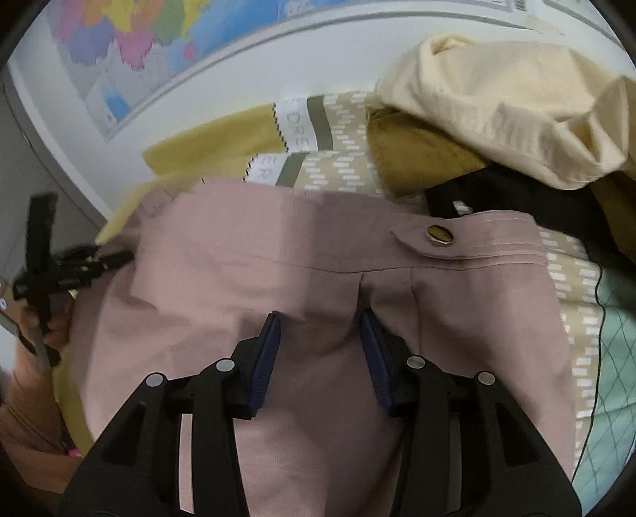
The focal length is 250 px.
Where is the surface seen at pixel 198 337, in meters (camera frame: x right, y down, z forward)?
(-0.076, 0.049, 0.136)

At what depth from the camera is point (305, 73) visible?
0.237m

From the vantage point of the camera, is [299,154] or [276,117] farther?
[276,117]

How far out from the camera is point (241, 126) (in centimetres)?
32.1

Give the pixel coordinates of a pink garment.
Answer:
[318,255]

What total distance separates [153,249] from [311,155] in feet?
0.580

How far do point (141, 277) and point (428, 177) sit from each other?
0.750 feet

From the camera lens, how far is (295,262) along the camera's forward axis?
0.424ft

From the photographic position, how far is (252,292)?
0.133 metres

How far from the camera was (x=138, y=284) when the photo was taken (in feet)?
0.545

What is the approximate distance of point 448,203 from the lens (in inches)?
4.89

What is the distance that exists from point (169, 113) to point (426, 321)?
519 millimetres

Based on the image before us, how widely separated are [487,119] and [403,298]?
99 mm

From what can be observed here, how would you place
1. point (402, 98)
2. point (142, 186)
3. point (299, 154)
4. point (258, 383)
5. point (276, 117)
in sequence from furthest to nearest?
point (142, 186) → point (276, 117) → point (299, 154) → point (402, 98) → point (258, 383)

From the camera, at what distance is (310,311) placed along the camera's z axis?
0.378 ft

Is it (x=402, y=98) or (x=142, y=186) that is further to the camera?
(x=142, y=186)

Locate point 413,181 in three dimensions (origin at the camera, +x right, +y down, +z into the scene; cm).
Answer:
(5.9, -4.8, 13.8)

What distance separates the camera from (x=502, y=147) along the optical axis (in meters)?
0.083
